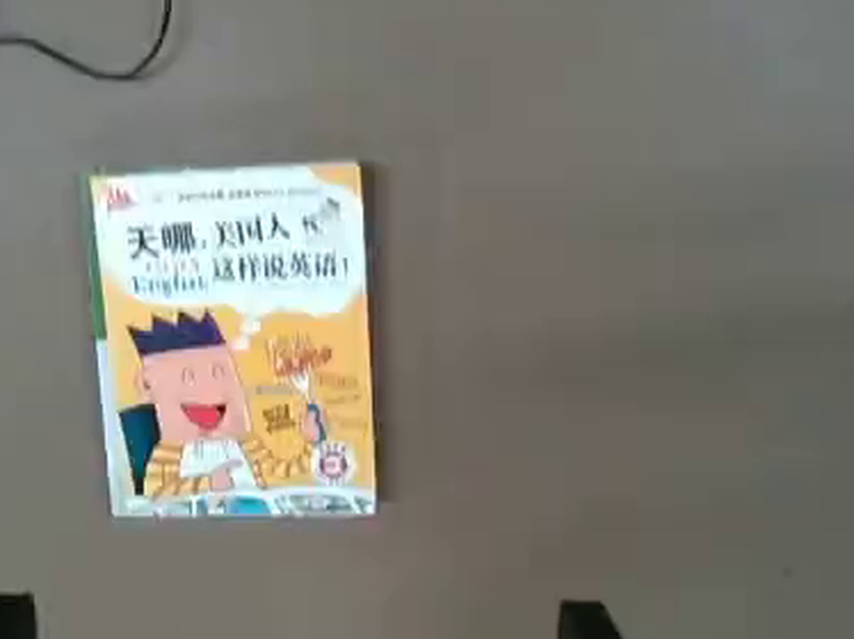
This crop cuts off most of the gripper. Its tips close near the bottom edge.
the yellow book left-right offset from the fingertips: 0.073m to the left.
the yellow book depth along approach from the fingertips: 0.421m.
